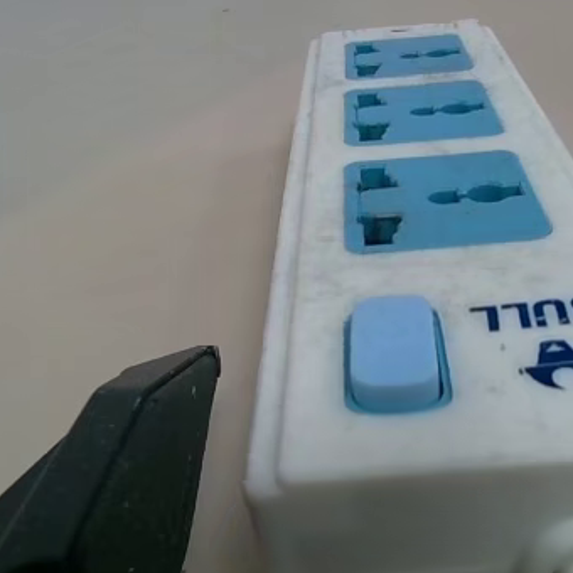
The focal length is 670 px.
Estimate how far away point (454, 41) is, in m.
0.173
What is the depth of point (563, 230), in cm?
9.8
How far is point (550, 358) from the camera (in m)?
0.077
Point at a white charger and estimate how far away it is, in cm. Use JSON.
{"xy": [492, 420], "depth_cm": 7.1}
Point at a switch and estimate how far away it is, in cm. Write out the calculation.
Pixel: (395, 361)
Edges: (349, 353), (439, 353)
Apparent size = 439 - 349 = 90 px
Real size ≈ 1.0 cm
Depth = focal length * real size / apparent size = 670 * 1.0 / 90 = 7.4 cm
